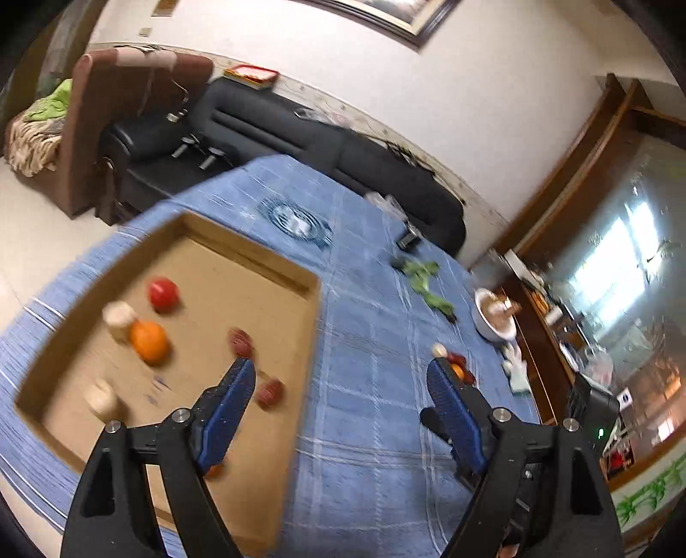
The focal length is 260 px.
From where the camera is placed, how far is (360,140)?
1.30m

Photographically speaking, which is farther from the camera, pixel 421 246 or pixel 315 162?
pixel 315 162

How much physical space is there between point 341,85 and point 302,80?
253mm

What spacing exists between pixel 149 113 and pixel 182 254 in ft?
4.60

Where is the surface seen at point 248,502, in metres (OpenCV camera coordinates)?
(-0.071, 0.161, 0.141)

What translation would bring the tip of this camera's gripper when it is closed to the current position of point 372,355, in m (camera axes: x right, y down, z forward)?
(0.042, 0.054, 0.216)

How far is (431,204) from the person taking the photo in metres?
1.41

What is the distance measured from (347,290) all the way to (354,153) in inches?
44.60

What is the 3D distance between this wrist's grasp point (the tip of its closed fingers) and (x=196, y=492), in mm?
96

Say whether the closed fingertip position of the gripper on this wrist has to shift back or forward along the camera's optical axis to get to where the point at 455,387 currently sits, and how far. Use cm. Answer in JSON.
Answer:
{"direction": "back", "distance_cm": 4.3}

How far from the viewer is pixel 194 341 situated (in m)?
0.22

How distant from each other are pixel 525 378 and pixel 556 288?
906mm

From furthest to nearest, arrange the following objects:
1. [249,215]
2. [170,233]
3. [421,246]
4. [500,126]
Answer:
[500,126] → [421,246] → [249,215] → [170,233]

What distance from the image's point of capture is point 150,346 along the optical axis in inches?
6.52

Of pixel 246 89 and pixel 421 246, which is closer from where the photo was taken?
pixel 421 246

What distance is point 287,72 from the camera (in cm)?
121.1

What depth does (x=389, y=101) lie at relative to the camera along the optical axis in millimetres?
1277

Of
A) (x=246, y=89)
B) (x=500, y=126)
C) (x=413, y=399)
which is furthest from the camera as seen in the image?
(x=500, y=126)

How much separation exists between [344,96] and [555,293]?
1633mm

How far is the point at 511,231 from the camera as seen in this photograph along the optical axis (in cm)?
134.8

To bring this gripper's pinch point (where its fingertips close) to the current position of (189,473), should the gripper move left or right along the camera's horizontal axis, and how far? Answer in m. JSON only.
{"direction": "left", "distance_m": 0.039}

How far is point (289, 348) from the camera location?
27.6 cm

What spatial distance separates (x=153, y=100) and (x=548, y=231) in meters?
2.26

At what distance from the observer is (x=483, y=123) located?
49.07 inches

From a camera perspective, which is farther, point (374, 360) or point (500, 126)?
point (500, 126)

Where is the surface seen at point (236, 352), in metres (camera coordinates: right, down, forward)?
(-0.096, 0.058, 0.225)

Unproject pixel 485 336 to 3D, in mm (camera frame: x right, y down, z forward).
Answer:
(348, 114, 561)
